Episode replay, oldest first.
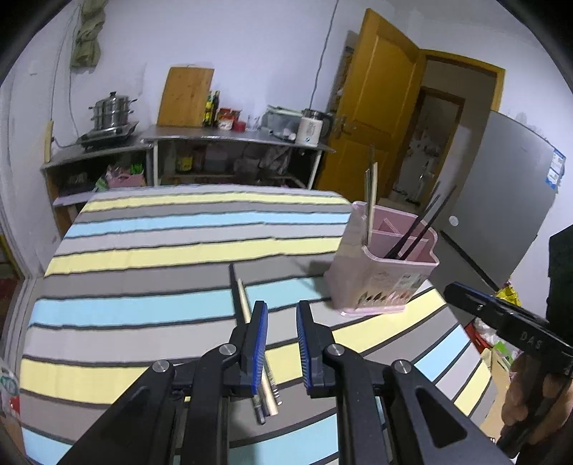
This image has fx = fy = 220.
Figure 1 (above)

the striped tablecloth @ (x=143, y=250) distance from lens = 317 millimeters
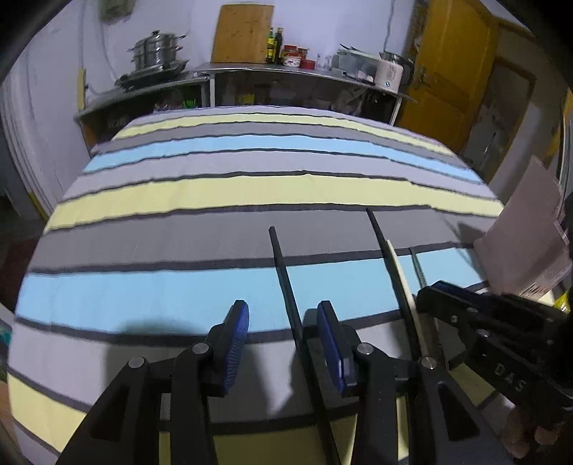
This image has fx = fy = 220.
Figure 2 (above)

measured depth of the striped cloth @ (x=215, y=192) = 184 millimeters
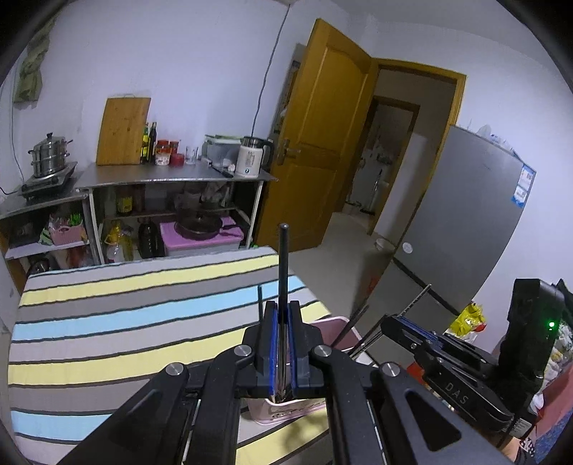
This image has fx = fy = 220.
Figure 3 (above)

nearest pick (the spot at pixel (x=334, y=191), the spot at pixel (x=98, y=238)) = the spot at pixel (x=98, y=238)
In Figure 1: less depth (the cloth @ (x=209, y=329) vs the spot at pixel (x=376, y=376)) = the spot at pixel (x=376, y=376)
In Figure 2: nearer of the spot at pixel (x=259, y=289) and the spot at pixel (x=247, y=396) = the spot at pixel (x=247, y=396)
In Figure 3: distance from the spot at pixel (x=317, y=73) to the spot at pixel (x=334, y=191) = 1079 millimeters
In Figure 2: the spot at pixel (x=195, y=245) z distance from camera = 148 millimeters
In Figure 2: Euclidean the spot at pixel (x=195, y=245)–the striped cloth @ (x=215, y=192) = 60 millimeters
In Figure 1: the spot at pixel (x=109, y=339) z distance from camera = 188 millimeters
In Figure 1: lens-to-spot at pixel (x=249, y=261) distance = 358 millimeters
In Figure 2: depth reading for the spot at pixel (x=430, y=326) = 128 millimeters
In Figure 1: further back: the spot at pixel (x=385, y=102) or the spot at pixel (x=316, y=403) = the spot at pixel (x=385, y=102)
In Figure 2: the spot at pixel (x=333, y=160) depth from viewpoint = 242 millimeters
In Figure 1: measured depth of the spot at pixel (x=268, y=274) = 344 millimeters
